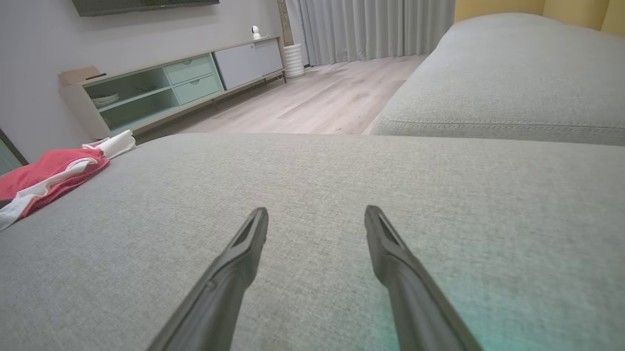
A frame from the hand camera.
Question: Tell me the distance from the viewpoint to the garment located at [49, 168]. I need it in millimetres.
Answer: 314 mm

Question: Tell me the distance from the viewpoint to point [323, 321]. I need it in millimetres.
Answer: 96 mm

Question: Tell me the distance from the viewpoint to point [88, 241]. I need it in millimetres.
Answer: 182 mm

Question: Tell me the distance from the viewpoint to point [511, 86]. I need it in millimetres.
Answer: 365 mm

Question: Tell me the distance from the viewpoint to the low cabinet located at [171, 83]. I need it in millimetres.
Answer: 1784 mm

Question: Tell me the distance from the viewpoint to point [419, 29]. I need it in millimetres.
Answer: 2824 mm

